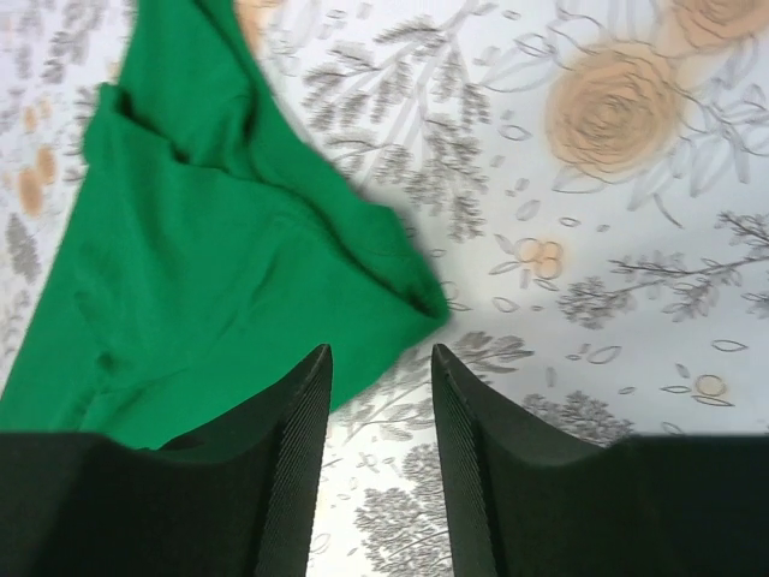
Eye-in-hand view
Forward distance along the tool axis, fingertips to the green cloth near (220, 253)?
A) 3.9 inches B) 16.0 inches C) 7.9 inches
A
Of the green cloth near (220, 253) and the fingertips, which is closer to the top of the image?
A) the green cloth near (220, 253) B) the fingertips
A
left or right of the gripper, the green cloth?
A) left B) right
A
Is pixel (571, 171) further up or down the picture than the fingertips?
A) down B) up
B
